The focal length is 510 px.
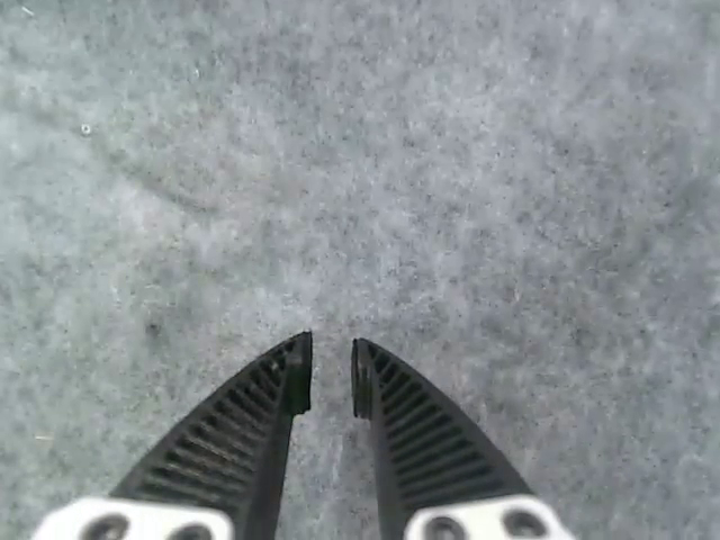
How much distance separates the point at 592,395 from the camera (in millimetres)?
149

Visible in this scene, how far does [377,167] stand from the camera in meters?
0.15

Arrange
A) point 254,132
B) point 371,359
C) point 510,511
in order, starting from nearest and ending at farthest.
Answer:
point 510,511, point 371,359, point 254,132

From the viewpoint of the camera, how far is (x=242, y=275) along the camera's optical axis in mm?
145

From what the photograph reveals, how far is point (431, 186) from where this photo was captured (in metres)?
0.15

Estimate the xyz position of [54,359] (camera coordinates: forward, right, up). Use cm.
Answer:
(13.8, -8.6, -2.4)

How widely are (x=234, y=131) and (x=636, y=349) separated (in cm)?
13.5

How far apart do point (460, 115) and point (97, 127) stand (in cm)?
10.7

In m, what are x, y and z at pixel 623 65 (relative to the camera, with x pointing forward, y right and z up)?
(0.162, 0.081, 0.065)

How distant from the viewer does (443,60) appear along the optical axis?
0.16 meters

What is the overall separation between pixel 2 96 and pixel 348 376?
12.8cm

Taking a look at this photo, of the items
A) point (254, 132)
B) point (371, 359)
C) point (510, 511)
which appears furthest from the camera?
point (254, 132)

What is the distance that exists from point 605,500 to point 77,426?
14.8 centimetres

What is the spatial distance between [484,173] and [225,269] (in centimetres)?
8.2

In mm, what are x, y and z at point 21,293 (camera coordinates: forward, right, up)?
(140, -96, -6)

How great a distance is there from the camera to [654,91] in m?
0.16

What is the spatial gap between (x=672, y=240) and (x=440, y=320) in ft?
0.25

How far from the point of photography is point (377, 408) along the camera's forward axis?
10.5 centimetres

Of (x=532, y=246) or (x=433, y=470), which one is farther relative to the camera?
(x=532, y=246)

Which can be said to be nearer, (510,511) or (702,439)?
(510,511)

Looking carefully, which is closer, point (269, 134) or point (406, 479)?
point (406, 479)

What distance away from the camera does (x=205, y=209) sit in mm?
147

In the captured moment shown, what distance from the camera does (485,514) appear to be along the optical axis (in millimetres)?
75
